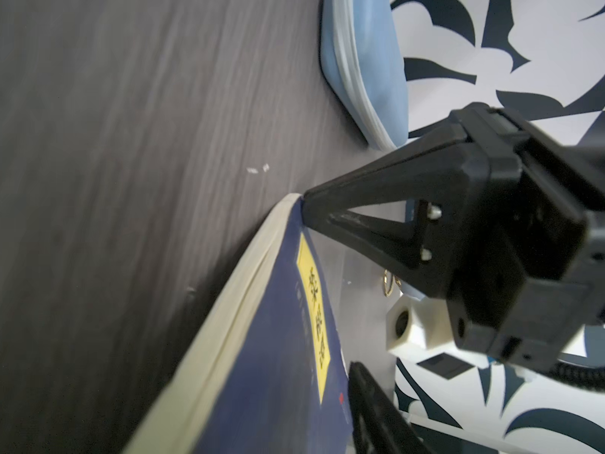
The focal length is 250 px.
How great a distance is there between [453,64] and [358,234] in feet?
1.257

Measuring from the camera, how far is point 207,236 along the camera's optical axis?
0.295ft

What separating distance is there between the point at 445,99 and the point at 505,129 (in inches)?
15.62

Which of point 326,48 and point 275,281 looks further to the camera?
point 326,48

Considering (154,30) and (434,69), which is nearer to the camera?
(154,30)

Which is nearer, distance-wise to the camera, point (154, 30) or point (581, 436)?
point (154, 30)

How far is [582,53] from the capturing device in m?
0.345

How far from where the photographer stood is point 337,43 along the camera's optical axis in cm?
16.3

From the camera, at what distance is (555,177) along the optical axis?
0.275 feet

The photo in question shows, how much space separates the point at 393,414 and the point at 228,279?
0.064m

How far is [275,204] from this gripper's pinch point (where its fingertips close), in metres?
0.072

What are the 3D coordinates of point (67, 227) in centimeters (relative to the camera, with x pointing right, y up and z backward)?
(-5.3, 0.0, -5.5)

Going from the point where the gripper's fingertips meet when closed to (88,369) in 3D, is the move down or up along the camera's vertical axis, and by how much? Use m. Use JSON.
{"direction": "up", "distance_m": 0.019}

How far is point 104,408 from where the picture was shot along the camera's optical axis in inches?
2.44

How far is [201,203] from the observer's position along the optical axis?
0.286 feet

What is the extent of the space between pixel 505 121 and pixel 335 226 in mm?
84

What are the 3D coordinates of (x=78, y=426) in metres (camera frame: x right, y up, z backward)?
(-0.053, -0.045, -0.057)

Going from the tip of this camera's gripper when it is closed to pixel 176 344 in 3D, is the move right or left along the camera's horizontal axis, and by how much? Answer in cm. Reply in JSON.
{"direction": "left", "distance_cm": 3.5}

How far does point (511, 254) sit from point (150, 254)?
11.1 cm

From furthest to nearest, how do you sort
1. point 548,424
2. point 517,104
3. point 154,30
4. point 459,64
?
point 548,424 → point 517,104 → point 459,64 → point 154,30

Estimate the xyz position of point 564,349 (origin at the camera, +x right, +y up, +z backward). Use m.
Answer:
(0.081, -0.035, -0.083)

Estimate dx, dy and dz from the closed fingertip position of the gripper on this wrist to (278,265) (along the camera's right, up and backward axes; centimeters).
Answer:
(-0.4, 3.7, -1.1)

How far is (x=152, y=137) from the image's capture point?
2.79 inches

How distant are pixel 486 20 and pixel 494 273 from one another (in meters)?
0.374

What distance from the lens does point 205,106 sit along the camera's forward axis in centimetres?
8.7

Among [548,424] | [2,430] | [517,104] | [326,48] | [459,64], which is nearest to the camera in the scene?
[2,430]

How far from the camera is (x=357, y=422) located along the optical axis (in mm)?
81
